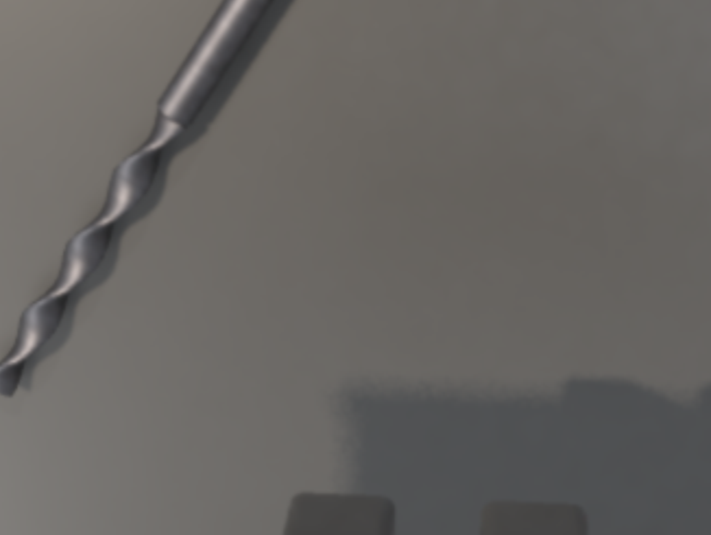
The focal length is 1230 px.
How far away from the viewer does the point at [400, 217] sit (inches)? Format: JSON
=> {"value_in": 4.3}
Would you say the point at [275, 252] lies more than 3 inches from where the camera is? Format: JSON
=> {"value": true}
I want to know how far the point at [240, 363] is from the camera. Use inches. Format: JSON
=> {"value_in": 4.6}
